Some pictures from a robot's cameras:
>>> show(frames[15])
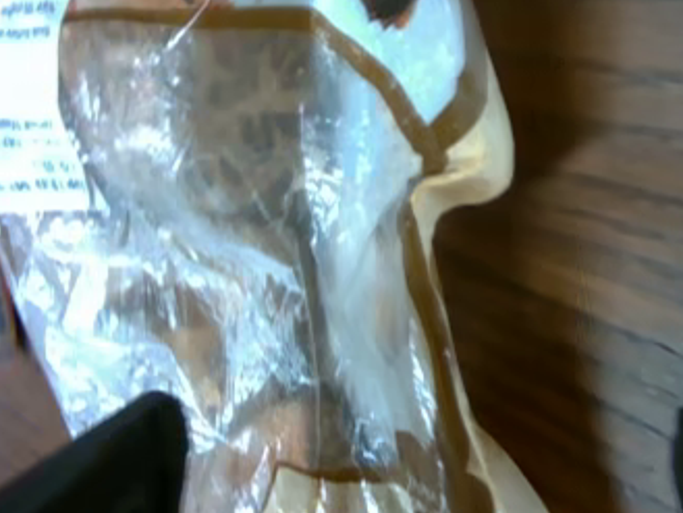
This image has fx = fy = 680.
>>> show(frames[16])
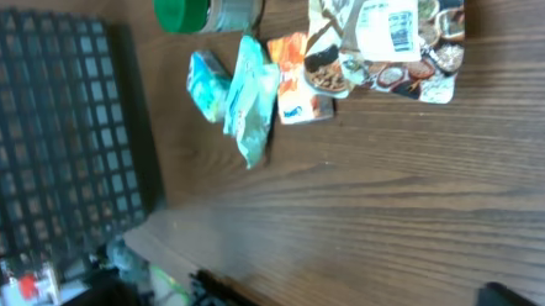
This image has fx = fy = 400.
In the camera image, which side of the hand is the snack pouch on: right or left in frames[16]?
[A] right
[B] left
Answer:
A
